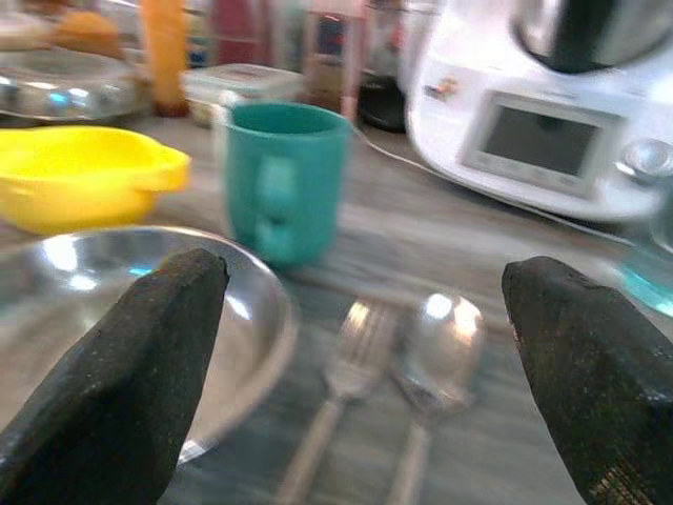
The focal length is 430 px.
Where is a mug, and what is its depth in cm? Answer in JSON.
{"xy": [283, 180], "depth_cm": 22.4}
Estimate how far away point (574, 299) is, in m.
0.075
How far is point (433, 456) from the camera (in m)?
0.178
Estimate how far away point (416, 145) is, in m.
0.446
